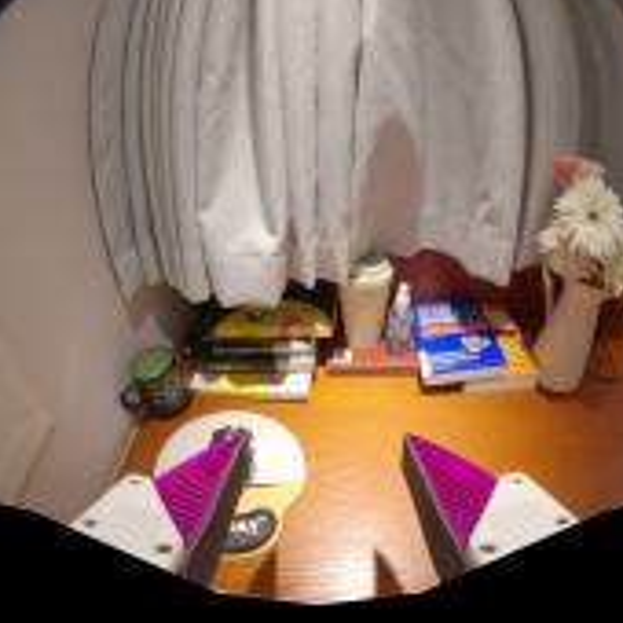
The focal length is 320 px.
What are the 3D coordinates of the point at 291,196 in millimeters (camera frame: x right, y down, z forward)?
(-25, -140, 372)

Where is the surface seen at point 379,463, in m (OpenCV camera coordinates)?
(0.094, 0.213, 0.406)

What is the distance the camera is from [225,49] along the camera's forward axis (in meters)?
0.276

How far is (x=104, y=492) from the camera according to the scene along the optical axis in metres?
0.365

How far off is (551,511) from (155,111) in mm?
520

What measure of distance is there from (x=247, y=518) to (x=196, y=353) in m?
0.311

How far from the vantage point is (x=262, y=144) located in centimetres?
33.2

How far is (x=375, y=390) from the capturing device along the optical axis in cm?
52.1

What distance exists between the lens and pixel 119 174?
389 millimetres

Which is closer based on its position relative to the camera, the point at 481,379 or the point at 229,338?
the point at 481,379

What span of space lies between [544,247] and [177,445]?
0.629 metres

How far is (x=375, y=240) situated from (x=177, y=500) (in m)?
0.468

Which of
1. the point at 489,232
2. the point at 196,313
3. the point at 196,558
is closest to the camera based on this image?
the point at 196,558

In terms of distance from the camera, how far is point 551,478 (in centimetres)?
31.7

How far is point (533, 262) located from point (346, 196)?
0.363m

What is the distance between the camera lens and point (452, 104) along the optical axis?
402 millimetres

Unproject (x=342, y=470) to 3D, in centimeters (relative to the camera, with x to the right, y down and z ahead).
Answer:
(4.2, 22.0, 40.3)

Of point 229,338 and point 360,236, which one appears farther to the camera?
point 229,338

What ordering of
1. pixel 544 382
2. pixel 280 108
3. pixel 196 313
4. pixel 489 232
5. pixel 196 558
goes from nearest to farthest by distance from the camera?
pixel 196 558
pixel 280 108
pixel 489 232
pixel 544 382
pixel 196 313

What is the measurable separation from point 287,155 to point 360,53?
0.537 feet

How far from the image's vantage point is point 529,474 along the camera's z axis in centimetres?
33.5

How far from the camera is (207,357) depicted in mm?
549

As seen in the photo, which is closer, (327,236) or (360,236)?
(327,236)
